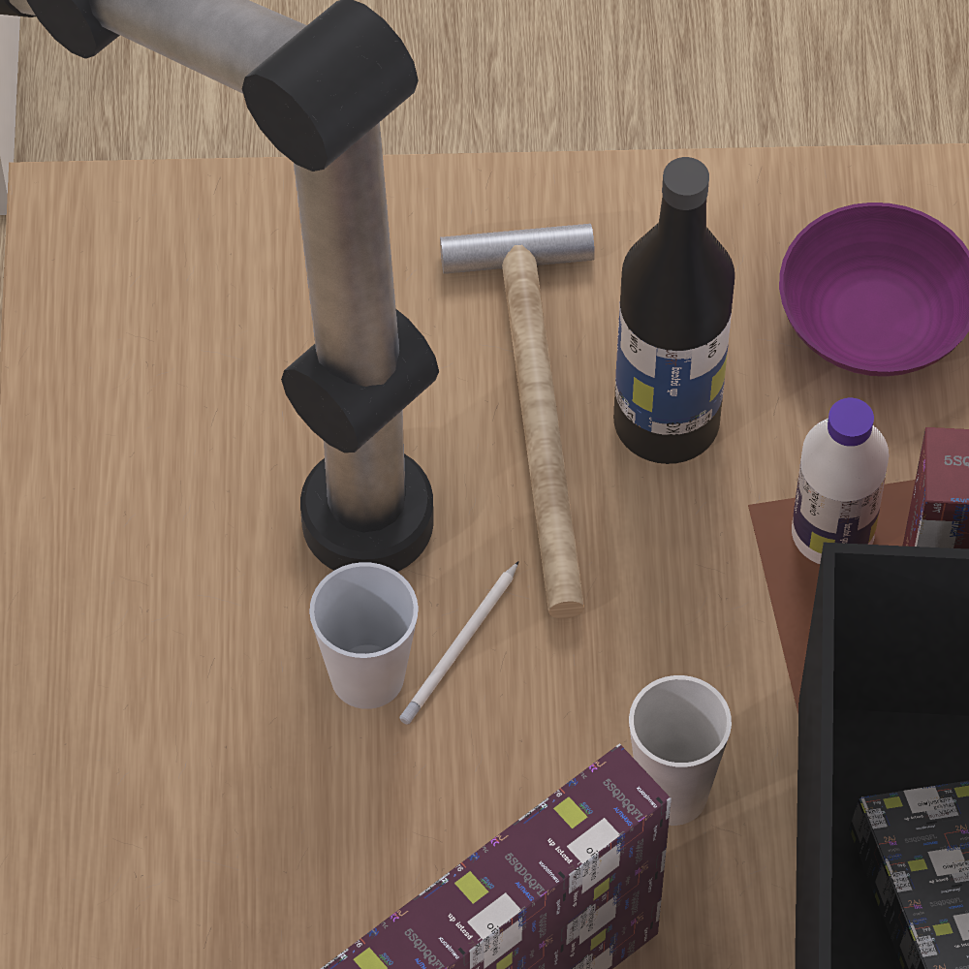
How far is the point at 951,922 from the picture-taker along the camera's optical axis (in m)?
2.46

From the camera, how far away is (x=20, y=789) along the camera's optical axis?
8.499 ft

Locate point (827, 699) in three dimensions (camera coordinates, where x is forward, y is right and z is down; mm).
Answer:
(2377, 212, 133)

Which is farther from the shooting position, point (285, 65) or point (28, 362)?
point (28, 362)

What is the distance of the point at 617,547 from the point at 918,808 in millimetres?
303

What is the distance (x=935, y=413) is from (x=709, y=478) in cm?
17.1

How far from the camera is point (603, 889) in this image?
2.39m

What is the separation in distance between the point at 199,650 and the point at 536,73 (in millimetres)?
1354

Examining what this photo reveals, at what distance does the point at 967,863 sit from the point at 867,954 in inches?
3.66

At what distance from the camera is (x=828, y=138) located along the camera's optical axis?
3826mm

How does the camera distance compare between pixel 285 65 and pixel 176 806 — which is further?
pixel 176 806

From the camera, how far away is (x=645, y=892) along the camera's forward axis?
2.46m

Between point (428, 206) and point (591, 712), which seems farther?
point (428, 206)

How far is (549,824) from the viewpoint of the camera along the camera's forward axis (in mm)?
2348

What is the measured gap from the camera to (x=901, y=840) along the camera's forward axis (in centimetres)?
250.2

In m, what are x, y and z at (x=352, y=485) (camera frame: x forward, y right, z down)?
(2.599, -0.089, 0.001)

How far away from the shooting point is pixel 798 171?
111.98 inches
